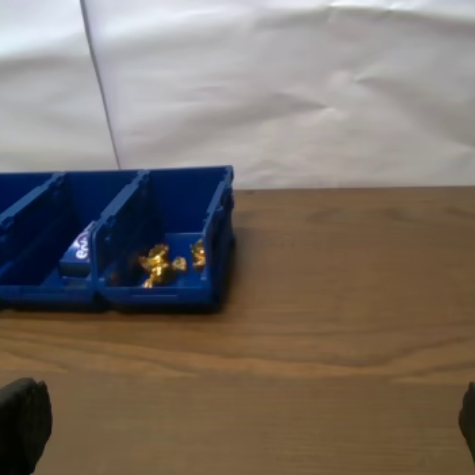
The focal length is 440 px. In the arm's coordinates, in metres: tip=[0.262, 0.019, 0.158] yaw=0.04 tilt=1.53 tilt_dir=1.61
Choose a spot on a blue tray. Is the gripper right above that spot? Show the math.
Blue tray: pixel (20, 214)
Spot straight below the gripper: below the image
Gap right in the image ~ -0.236 m
Gap up in the image ~ 0.296 m
Image right, in the arm's axes = (cos(yaw), sin(yaw)) = (cos(0.04), sin(0.04)) = (0.999, 0.040)
Image up, in the arm's axes = (-sin(yaw), cos(yaw)) = (-0.040, 0.999)
Move = gap right * image right + gap up * image up = -0.236 * (0.999, 0.040) + 0.296 * (-0.040, 0.999) = (-0.248, 0.286) m
Goal = tip + move = (0.262, 0.019) + (-0.248, 0.286) = (0.014, 0.305) m
Distance to move = sqrt((-0.248)**2 + 0.286**2) = 0.379 m
Lined up (within 0.02 m)? 0.379 >= 0.02, so no
